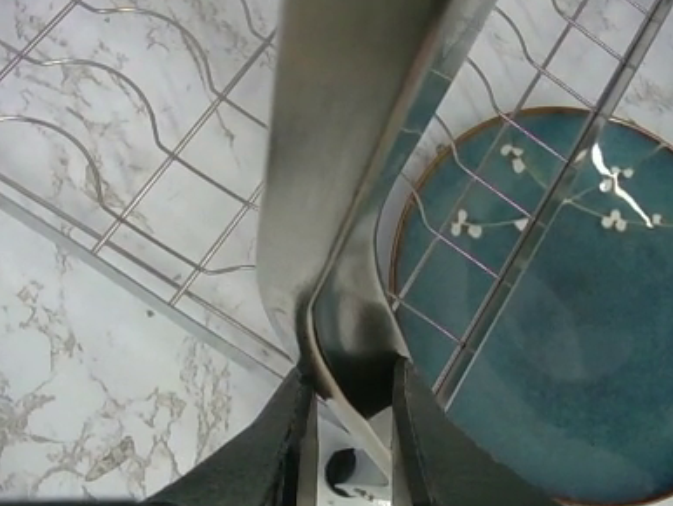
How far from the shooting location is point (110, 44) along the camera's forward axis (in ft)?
1.25

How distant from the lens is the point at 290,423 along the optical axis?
0.11 metres

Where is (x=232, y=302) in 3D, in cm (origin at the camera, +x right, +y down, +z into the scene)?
(-5.2, 2.6, 34.8)

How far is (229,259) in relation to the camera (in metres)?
0.36

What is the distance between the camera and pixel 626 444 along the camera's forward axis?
34.0 cm

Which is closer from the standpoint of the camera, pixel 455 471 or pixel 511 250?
pixel 455 471

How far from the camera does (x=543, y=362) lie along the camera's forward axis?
35.8 cm

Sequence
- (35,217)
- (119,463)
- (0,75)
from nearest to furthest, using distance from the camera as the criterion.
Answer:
1. (119,463)
2. (35,217)
3. (0,75)

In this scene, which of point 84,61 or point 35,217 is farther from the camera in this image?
point 84,61

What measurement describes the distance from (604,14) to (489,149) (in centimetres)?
15.3

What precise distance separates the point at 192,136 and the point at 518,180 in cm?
17.9

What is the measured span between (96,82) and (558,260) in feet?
0.88

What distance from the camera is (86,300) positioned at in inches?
13.28

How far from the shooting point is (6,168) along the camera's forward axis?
351 mm

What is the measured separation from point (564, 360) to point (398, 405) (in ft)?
0.88

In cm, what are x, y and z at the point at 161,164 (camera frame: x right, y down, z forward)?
(-9.1, -4.6, 36.5)

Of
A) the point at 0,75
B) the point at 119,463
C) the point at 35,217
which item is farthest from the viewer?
the point at 0,75

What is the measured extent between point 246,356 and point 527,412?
0.479 feet

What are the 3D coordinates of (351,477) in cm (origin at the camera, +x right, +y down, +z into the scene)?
(0.7, 10.7, 32.1)

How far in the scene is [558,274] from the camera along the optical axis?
1.232ft

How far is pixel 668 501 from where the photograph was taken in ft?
1.16

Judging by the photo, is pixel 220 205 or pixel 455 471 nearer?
pixel 455 471

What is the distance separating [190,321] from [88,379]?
55mm
